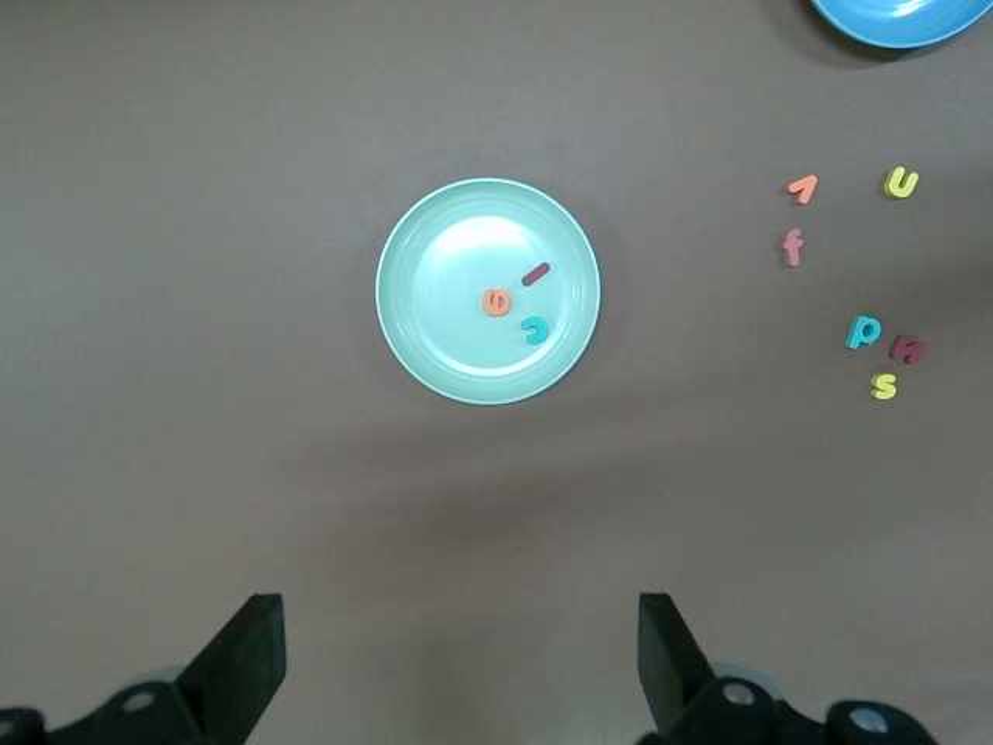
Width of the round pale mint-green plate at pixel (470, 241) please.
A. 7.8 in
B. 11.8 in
A. 7.8 in
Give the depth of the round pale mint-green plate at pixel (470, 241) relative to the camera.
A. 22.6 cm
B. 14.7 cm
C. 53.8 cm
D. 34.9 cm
C. 53.8 cm
